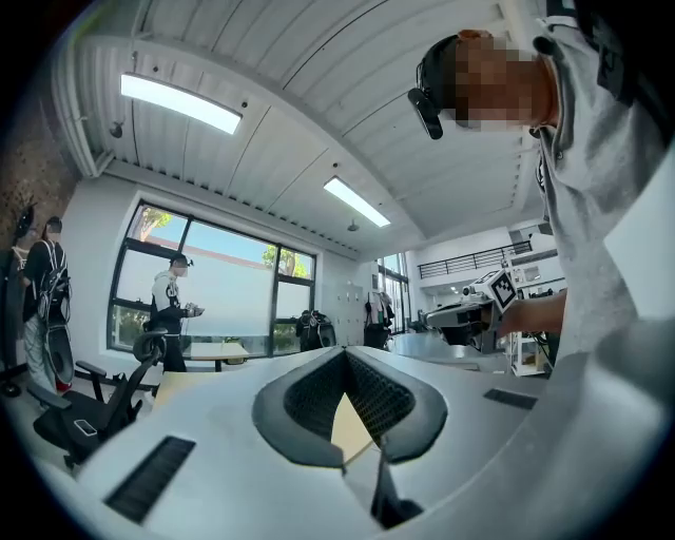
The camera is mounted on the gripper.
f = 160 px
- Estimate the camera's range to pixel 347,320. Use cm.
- approximately 315.2 centimeters
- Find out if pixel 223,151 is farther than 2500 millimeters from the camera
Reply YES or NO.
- NO
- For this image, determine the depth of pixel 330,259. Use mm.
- approximately 3804 millimeters
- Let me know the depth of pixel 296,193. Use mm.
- approximately 2216 millimeters
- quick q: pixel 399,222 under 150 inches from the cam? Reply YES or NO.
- YES
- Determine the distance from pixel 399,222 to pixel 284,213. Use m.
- approximately 2.161 meters
